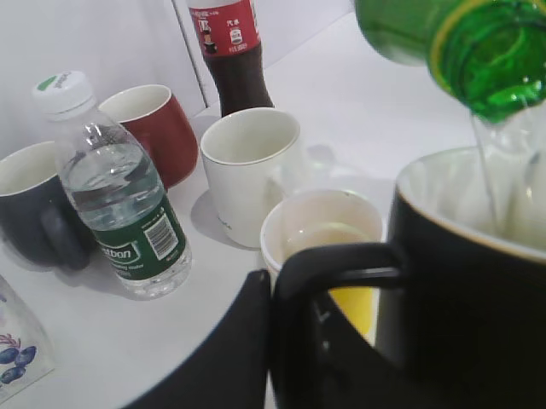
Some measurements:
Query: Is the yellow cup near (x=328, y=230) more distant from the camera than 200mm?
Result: Yes
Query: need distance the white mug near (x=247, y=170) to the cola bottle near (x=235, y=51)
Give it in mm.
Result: Roughly 158mm
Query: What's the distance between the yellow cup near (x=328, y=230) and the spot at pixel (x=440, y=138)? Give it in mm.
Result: Roughly 216mm
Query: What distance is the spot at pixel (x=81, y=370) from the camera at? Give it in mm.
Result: Roughly 294mm
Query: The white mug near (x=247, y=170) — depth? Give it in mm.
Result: Roughly 310mm
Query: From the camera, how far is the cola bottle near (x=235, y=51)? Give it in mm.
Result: Roughly 410mm
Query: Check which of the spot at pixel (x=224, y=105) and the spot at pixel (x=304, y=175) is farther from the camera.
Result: The spot at pixel (x=224, y=105)
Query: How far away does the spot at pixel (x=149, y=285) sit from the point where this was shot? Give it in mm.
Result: Roughly 321mm
